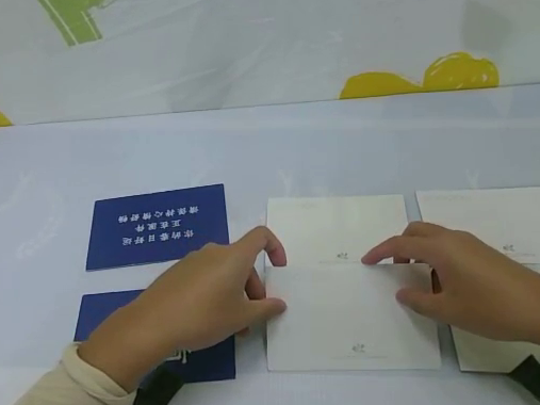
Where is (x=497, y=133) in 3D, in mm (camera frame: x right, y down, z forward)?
(262, -88, 572)

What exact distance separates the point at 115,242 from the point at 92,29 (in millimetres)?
258

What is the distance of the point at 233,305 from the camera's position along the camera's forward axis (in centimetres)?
38.7

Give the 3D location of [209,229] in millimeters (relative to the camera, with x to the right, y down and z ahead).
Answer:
(-62, 29, 518)

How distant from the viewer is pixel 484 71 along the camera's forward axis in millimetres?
609

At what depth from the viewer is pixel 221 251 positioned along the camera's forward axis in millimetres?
396

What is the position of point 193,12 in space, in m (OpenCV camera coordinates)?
(-0.084, -0.229, 0.517)

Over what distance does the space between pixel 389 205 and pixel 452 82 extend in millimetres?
221

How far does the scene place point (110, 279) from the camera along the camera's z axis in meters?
0.496

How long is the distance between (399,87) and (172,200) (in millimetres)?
322

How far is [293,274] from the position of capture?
451mm

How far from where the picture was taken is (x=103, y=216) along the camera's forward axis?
539 mm

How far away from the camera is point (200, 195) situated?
54.5 centimetres

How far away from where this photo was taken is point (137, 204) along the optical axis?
54.7 centimetres

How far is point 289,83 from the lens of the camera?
59.7 cm

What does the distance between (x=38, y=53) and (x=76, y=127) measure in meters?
0.116

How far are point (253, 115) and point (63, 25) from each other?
0.244m
